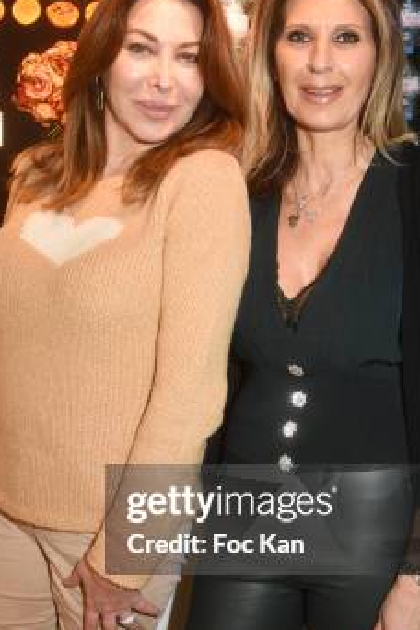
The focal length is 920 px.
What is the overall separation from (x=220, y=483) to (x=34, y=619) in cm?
38

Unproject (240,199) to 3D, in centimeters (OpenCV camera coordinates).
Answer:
(4, -17, 135)

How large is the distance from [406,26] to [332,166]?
392 mm

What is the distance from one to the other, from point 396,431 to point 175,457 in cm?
36

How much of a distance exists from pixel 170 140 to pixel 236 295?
284 millimetres

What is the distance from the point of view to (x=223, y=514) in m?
1.50

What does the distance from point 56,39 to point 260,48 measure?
423 millimetres

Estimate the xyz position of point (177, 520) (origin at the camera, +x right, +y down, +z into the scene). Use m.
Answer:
(-0.05, 0.31, 1.38)

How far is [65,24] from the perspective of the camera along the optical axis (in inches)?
66.7

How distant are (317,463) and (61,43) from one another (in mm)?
902

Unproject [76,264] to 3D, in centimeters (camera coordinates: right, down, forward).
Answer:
(-20, -7, 135)

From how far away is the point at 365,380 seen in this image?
1.42 meters

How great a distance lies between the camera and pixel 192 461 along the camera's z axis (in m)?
1.33

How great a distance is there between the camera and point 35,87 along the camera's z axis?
1.72m

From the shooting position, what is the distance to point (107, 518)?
53.2 inches

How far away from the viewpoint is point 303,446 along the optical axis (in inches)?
55.4

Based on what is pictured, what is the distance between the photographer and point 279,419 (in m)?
1.42

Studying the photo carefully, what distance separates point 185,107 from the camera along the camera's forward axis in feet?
4.67
